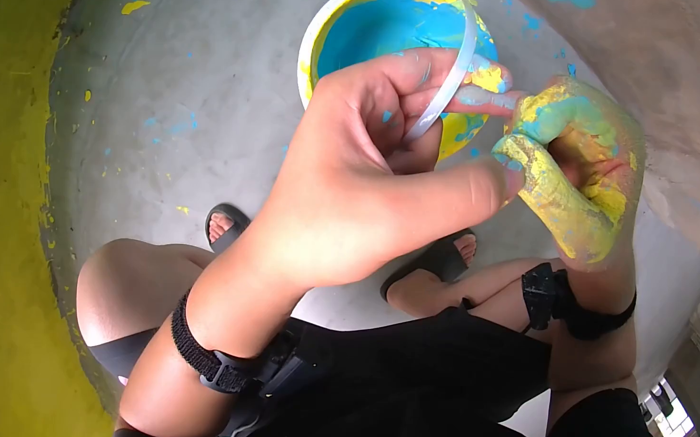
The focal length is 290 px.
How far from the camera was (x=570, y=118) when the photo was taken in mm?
89

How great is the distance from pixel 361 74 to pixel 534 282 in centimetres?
20.4

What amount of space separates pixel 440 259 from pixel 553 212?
58.7 cm

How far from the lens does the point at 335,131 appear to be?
10.9 cm

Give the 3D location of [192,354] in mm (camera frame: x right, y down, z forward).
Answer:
(-95, 80, 142)

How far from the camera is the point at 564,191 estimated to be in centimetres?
9.4

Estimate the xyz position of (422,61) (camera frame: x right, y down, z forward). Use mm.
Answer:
(31, -70, 113)

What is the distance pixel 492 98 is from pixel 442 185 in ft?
0.251

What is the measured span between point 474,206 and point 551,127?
0.182 feet

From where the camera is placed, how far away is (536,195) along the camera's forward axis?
10.1 centimetres

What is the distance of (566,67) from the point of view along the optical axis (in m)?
0.509

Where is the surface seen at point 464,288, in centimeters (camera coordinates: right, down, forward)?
(19.6, 12.0, 46.7)

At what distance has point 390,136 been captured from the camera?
0.483 feet

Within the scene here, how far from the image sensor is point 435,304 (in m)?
0.506

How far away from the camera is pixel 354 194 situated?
9.6cm

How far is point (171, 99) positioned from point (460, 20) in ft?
1.931

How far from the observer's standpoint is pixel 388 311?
0.762 m
